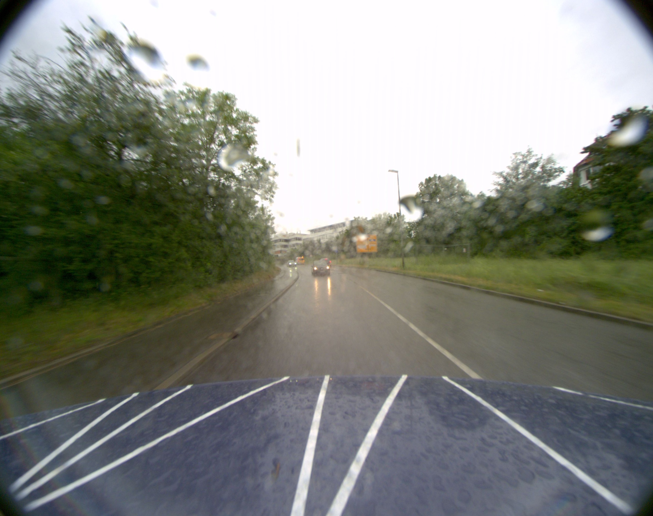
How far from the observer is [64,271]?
23.5 ft

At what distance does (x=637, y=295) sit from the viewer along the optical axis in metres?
5.12

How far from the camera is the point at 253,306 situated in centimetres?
822

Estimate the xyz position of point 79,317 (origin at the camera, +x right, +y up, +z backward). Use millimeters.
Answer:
(-6975, -1585, -6433)

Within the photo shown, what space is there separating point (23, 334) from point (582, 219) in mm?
29618

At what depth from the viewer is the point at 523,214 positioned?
2357 centimetres

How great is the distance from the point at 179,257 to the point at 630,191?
86.0 feet

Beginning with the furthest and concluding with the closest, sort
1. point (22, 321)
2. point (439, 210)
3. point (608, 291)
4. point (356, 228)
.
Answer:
point (356, 228)
point (439, 210)
point (22, 321)
point (608, 291)

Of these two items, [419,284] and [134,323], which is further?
[419,284]

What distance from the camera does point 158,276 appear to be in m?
8.06

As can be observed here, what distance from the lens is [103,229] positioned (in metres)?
7.00

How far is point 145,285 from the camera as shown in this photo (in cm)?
808

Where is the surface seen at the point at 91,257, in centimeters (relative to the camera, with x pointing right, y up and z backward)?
(-786, 9, -763)

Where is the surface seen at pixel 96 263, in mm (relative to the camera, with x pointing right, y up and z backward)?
(-7526, -111, -7465)

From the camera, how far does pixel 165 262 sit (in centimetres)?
915

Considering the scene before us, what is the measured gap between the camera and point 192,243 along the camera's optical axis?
9.12 m

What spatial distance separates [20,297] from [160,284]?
3.36 metres

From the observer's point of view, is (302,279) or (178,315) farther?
(302,279)

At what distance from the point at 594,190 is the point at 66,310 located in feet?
103

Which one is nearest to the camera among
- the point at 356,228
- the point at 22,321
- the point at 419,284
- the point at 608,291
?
the point at 608,291

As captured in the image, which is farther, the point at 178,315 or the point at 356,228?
the point at 356,228

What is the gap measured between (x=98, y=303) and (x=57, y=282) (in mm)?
1506

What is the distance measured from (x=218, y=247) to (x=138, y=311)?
15.7ft
